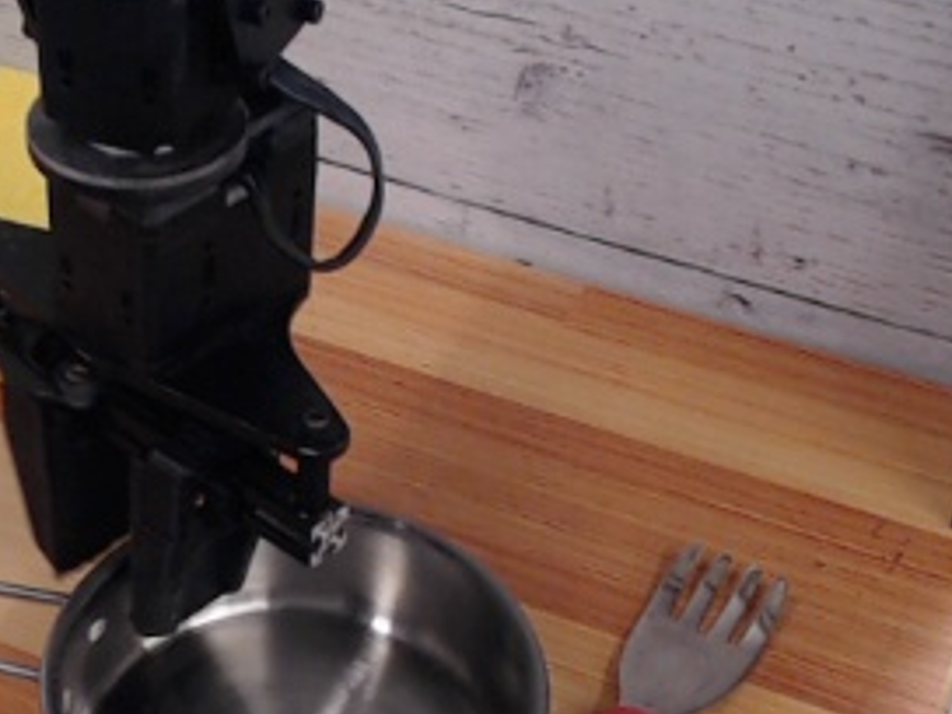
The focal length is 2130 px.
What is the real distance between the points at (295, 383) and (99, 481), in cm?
7.0
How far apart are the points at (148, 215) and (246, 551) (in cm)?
8.8
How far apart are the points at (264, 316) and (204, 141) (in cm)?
4.8
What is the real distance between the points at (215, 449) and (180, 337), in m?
0.022
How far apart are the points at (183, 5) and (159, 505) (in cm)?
9.9
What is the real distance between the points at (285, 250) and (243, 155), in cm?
2.8
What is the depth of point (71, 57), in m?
0.366
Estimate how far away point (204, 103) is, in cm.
37.5
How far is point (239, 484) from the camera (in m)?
0.403
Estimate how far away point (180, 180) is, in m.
0.370
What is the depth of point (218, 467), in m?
0.403
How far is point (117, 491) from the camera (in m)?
0.456
